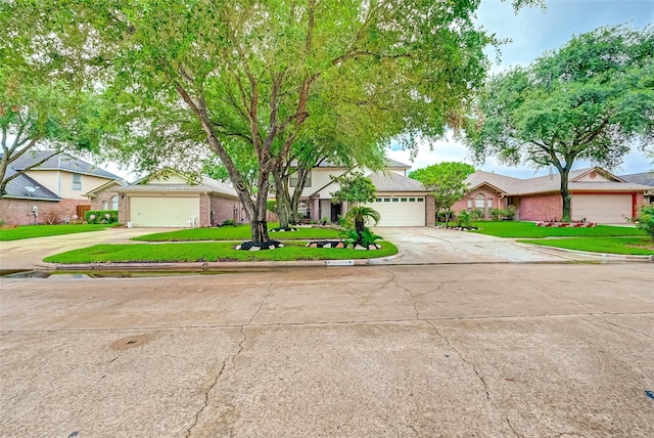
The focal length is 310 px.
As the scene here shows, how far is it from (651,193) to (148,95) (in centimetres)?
3938

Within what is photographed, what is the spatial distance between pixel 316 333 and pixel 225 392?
144cm

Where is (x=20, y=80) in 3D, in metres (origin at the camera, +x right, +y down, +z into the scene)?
(-8.26, -3.74, 8.50)

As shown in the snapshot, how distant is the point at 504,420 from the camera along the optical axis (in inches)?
87.0

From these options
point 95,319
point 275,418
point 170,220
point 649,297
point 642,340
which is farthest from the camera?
point 170,220

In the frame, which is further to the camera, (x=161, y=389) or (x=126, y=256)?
(x=126, y=256)

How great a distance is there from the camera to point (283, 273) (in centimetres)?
786

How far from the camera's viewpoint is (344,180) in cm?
2186

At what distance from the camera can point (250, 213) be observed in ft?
37.7

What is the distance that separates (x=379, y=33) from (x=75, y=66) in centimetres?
852

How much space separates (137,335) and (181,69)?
743 centimetres

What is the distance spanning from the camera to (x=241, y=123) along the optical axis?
14547 mm

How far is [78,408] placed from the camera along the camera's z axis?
7.78 ft

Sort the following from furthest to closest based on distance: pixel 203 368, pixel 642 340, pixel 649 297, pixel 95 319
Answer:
pixel 649 297 → pixel 95 319 → pixel 642 340 → pixel 203 368

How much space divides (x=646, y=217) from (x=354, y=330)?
49.1 feet

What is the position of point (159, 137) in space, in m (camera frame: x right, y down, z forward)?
(-7.15, -3.48, 13.48)

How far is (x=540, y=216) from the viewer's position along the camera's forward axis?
30469 mm

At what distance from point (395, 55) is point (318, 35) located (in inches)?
88.8

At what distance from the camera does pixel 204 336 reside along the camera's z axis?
12.4 feet

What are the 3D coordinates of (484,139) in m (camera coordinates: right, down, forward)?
(10.85, -5.44, 21.64)

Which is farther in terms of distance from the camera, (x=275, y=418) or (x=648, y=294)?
(x=648, y=294)

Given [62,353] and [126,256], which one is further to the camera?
[126,256]

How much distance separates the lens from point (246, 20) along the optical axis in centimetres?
855
